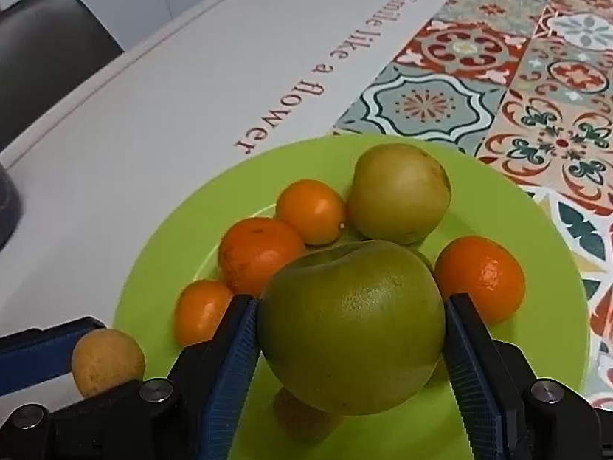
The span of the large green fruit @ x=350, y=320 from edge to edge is 4.7cm.
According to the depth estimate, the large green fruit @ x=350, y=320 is 10.2cm from the camera.
